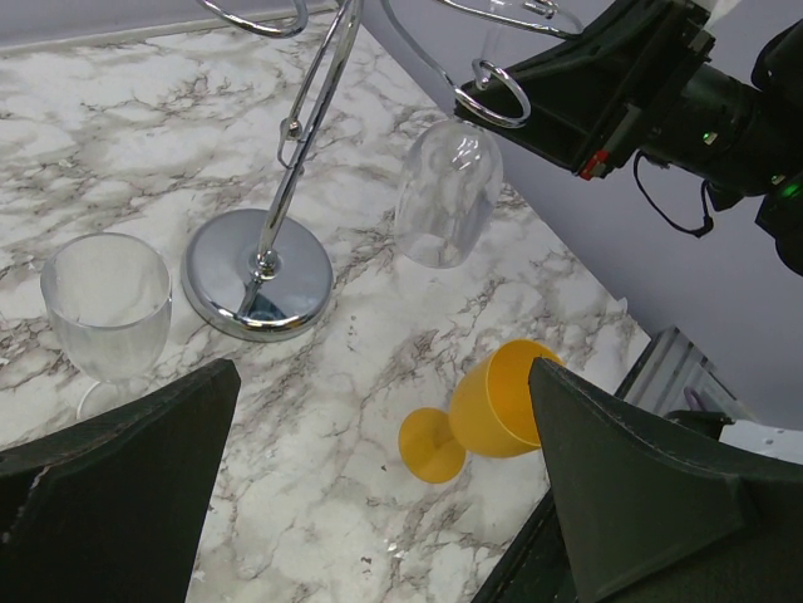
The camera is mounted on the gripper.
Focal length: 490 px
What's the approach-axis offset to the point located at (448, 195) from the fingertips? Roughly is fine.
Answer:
181 millimetres
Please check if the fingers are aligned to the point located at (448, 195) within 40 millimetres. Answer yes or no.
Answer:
no
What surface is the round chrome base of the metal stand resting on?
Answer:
It is resting on a white tabletop with a grey and brown marble pattern.
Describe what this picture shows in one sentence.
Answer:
Black robot grippers are around a marble-patterned table that holds a chrome rack with a clear glass hanging near it, another clear goblet, and a yellow goblet.
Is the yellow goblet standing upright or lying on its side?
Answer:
It is lying on its side.
